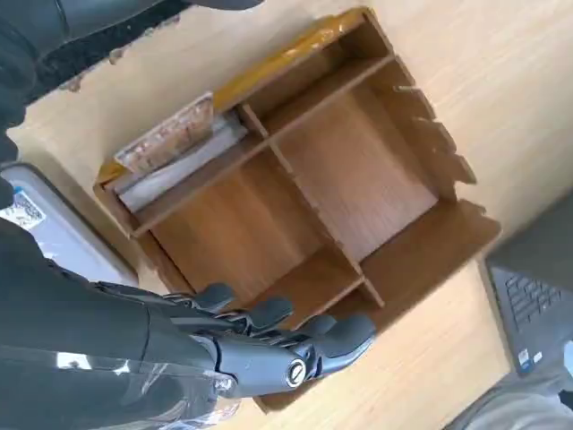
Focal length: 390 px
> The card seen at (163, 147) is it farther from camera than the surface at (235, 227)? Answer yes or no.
no
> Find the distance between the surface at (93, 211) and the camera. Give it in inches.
11.5
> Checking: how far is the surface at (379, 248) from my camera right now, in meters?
0.307
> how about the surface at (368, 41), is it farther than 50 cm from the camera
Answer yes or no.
no
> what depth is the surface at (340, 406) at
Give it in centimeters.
47.6
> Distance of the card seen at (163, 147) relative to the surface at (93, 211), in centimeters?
11.6
